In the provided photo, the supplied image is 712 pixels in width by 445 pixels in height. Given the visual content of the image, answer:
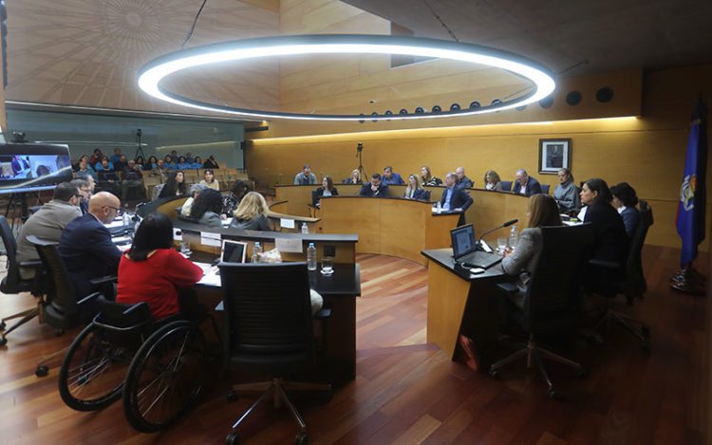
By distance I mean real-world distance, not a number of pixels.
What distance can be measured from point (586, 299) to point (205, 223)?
352 cm

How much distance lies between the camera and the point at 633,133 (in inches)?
275

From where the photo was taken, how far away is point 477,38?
5199 millimetres

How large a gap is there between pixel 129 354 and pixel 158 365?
0.62 m

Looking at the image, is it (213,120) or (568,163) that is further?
(213,120)

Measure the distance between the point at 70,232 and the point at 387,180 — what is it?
6.20 meters

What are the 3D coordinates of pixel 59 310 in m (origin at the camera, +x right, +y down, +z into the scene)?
(-1.97, 0.59, 2.62)

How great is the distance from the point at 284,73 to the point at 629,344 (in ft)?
41.3

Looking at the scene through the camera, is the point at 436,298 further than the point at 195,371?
Yes

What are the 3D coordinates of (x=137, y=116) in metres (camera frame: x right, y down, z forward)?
(-6.86, -3.33, 12.39)

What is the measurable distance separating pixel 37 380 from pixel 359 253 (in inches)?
186

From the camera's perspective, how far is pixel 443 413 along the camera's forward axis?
7.54 feet

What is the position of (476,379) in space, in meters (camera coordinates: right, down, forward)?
(0.80, 1.05, 2.64)

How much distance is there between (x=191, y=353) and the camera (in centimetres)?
236

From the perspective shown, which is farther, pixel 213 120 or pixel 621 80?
pixel 213 120

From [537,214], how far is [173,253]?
230 cm

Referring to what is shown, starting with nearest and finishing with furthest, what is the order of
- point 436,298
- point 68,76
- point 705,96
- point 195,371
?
point 195,371 < point 436,298 < point 705,96 < point 68,76

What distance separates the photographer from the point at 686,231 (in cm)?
427

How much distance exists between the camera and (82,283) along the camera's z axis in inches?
107

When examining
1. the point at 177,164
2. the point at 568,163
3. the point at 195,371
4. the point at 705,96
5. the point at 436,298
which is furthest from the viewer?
the point at 177,164

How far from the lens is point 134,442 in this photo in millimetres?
2061

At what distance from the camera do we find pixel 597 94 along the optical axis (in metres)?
7.07

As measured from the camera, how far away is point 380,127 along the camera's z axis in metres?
11.0
